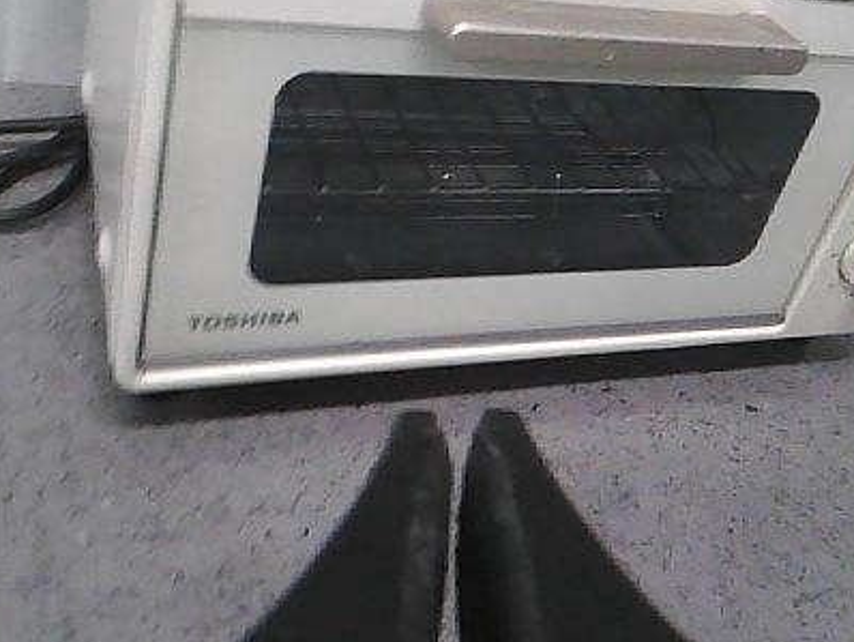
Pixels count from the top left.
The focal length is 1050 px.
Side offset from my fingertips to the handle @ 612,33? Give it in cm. Something like 5.2 cm to the right.
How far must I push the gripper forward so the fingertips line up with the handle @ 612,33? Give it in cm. About 23.6 cm.
